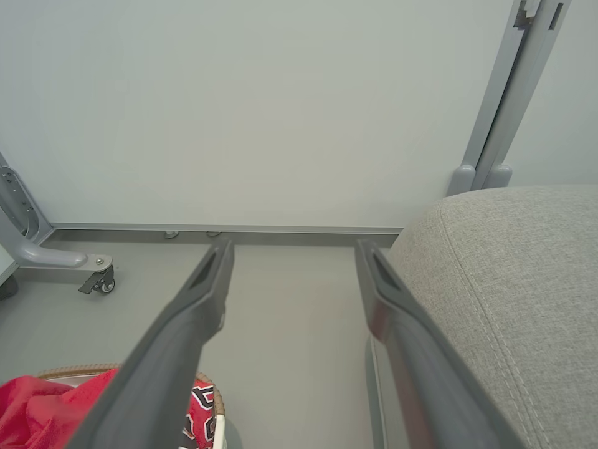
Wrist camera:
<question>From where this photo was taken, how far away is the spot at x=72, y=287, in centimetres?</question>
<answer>66.3 centimetres</answer>
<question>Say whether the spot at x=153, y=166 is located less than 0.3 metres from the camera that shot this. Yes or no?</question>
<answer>no</answer>
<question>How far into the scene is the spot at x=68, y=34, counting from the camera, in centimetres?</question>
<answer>45.9 centimetres</answer>
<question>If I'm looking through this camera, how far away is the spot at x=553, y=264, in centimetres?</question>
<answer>24.0 centimetres</answer>
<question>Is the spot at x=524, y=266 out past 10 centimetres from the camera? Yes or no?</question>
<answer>yes</answer>
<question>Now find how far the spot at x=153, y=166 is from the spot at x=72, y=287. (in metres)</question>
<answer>0.347 metres</answer>
